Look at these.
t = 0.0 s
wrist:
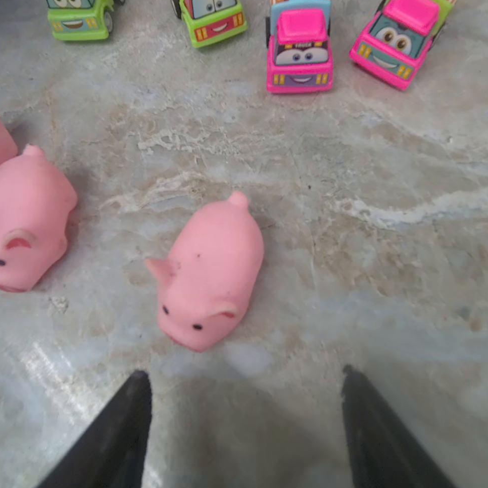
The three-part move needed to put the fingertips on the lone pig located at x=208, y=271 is 0.011 meters to the left, 0.020 meters up and 0.024 meters forward.
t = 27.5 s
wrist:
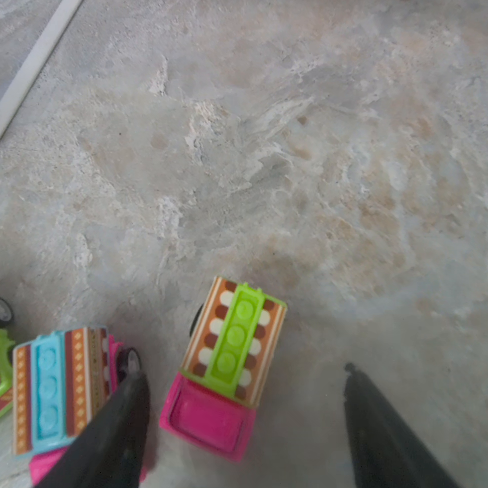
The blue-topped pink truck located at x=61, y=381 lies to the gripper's left.
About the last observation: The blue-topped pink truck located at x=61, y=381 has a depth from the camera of 0.100 meters.
